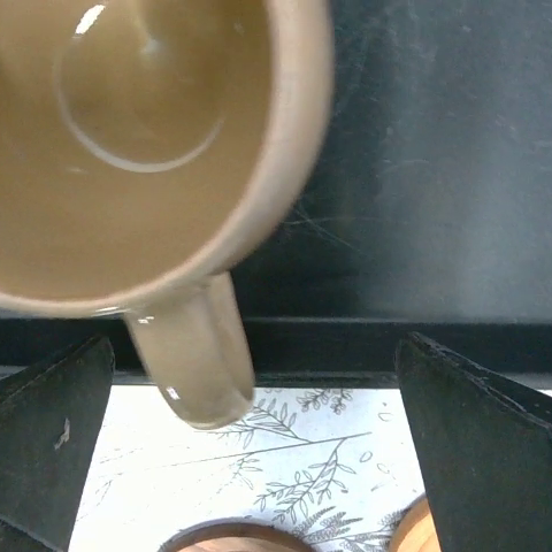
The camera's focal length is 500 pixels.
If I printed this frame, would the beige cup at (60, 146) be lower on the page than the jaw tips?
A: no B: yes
A
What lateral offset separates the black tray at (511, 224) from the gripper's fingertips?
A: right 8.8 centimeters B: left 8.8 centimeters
A
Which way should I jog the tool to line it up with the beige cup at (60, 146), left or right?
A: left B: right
A
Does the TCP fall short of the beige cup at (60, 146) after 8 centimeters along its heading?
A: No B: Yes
A
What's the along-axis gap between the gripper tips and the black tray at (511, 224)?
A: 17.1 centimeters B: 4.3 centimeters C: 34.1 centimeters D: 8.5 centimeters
B
